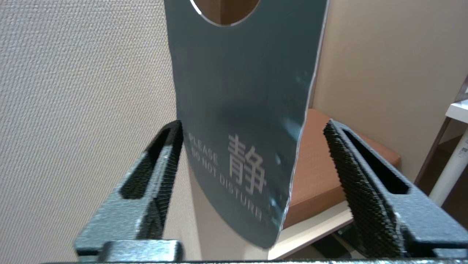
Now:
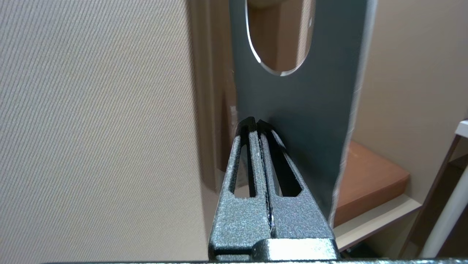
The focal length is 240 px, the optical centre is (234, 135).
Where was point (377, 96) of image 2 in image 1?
[370, 79]
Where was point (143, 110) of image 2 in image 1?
[122, 75]
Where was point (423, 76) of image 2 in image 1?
[417, 59]
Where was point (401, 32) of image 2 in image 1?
[396, 13]
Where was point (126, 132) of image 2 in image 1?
[105, 98]
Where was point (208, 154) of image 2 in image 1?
hidden
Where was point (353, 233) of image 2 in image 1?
[343, 214]
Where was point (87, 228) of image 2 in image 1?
[69, 200]
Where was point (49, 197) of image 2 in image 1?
[25, 166]
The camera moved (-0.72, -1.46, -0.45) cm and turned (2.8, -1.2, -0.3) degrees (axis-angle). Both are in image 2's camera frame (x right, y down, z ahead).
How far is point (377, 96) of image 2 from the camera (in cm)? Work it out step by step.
Match in image 1: (370, 79)
Lens distortion: small
Corrected for the turn = (370, 79) rotated by (-2.8, 1.2, 0.3) degrees = (376, 91)
Shift in y = 91 − 96 = -5 px, too small to triangulate
Estimated depth ≈ 81.9 cm
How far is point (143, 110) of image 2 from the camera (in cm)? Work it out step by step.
Match in image 1: (122, 75)
Lens distortion: small
Corrected for the turn = (122, 75) rotated by (-2.8, 1.2, 0.3) degrees = (130, 87)
Shift in y = 87 − 110 = -23 px
Pixels from centre = 87 − 135 = -48 px
Depth = (focal length × move down − pixels from centre × move ahead) / shift = (240 × (-1.46) − (-48) × (-0.45)) / (-23) = (-350.4 − 21.6) / (-23) = -372 / (-23) = 16.2 cm
